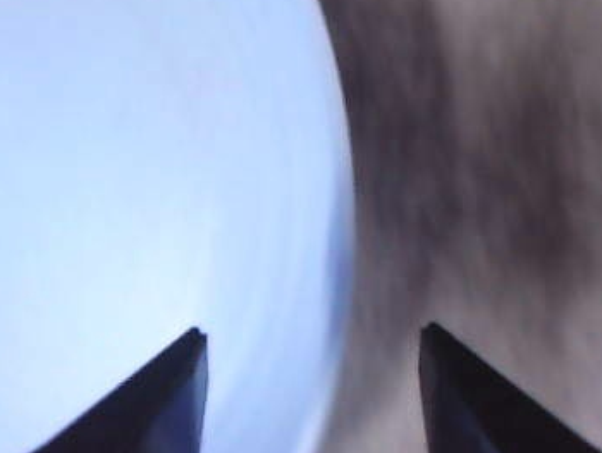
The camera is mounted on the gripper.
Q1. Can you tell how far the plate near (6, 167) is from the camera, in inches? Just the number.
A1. 7.8

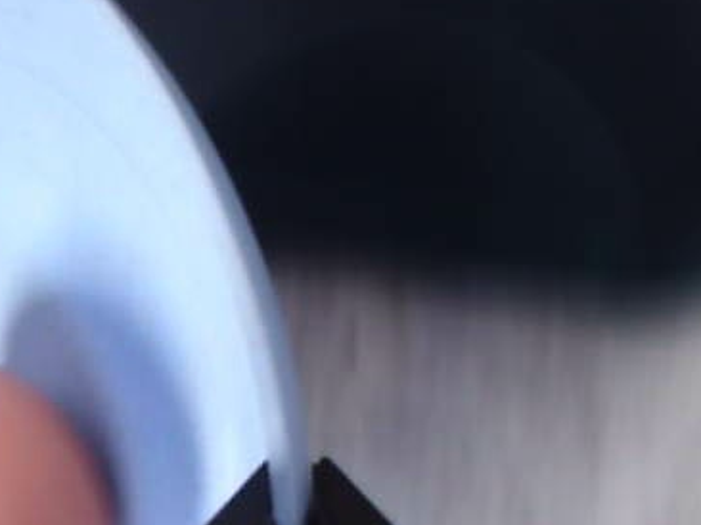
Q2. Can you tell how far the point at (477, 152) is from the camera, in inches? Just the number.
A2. 7.2

